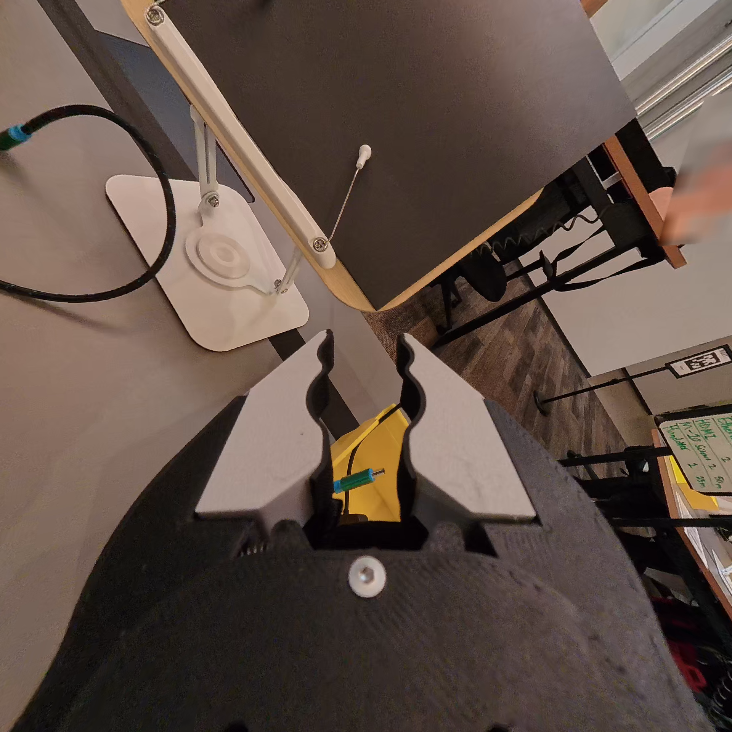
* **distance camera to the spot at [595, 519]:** 6.2 cm
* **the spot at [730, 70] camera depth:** 247.6 cm
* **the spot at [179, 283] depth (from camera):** 33.8 cm
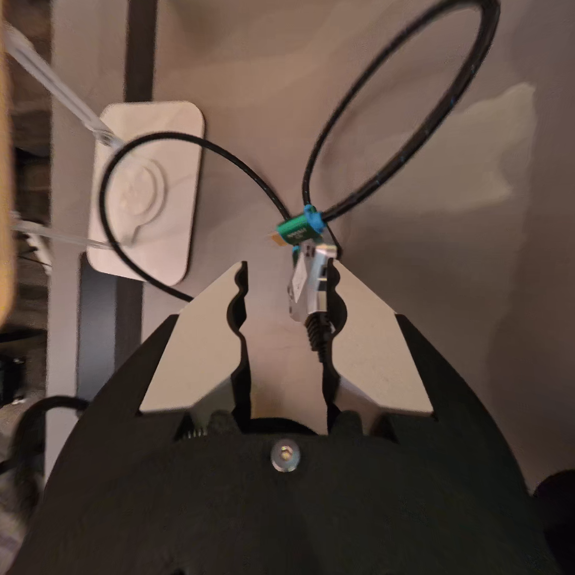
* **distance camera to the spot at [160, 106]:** 30.5 cm
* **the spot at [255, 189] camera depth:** 27.9 cm
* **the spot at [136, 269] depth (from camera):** 31.1 cm
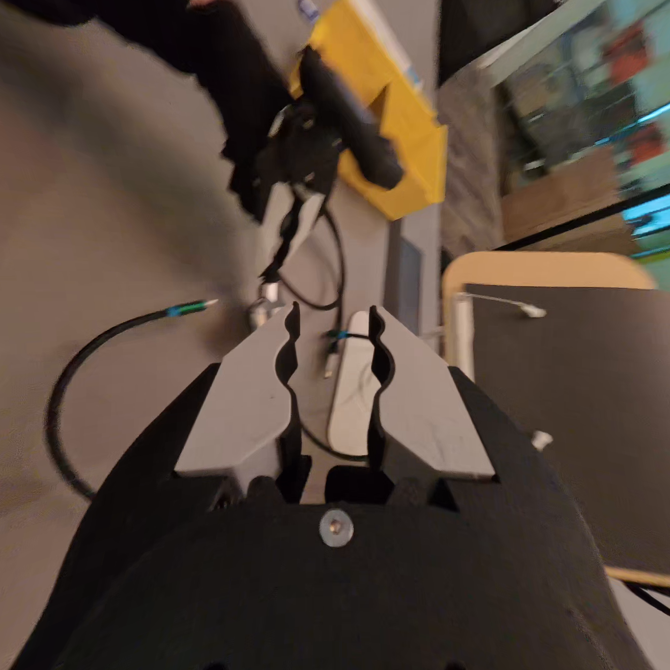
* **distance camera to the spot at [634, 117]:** 380.2 cm
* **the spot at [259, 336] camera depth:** 10.7 cm
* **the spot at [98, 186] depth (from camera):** 27.4 cm
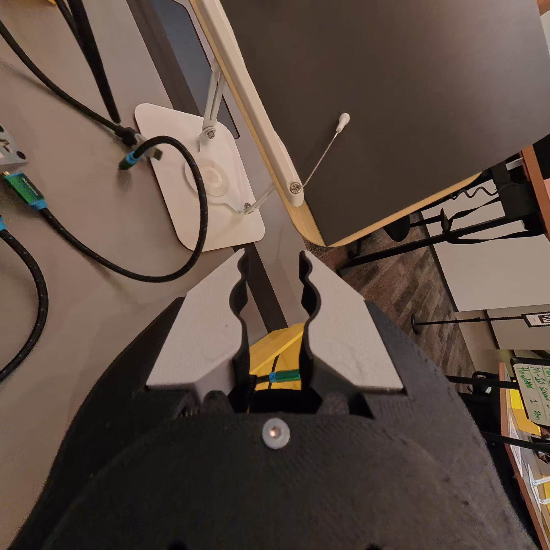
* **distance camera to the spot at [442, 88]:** 24.1 cm
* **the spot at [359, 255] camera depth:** 218.2 cm
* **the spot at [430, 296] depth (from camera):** 338.5 cm
